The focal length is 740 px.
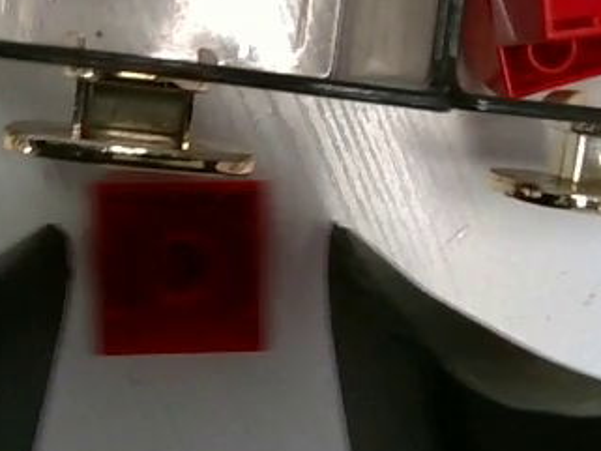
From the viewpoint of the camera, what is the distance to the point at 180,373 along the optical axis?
159mm

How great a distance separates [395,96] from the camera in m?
0.088

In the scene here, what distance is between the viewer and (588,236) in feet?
0.548

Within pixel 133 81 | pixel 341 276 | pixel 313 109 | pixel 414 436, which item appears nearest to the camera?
pixel 414 436

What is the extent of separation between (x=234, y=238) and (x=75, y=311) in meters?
0.040

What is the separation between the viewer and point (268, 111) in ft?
0.496

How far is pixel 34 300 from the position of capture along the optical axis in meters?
0.122

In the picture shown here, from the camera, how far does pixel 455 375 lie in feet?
0.262

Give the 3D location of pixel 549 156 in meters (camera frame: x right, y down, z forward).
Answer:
(0.053, -0.015, 0.162)

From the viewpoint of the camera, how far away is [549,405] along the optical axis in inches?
2.58

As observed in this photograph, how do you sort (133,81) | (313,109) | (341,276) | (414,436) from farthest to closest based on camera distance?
(313,109), (341,276), (133,81), (414,436)

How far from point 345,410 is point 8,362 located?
0.185 ft

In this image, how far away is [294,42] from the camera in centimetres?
14.8

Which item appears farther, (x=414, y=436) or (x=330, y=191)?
(x=330, y=191)

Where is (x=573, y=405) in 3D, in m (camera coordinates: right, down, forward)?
(0.023, 0.015, 0.066)

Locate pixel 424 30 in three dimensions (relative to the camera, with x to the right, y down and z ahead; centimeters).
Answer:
(1.7, -2.6, 9.9)

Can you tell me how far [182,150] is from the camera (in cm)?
10.8

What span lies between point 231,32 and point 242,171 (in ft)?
0.156

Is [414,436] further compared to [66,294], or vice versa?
[66,294]

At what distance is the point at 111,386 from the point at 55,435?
1.6 centimetres

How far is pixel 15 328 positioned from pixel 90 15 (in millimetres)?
65

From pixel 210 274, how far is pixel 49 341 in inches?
1.26

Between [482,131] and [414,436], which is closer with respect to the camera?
[414,436]
